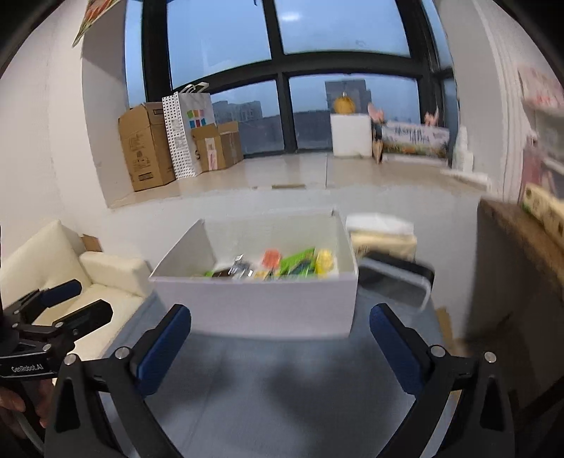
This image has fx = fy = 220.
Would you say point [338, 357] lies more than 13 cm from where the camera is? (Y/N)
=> Y
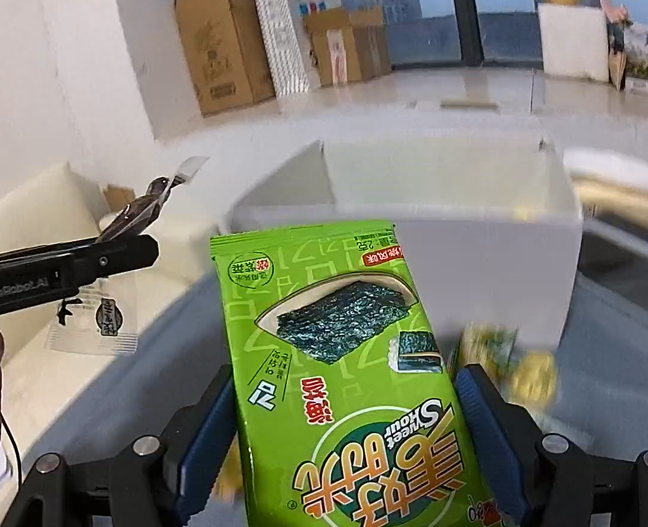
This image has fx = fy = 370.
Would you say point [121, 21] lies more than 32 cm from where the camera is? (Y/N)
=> Y
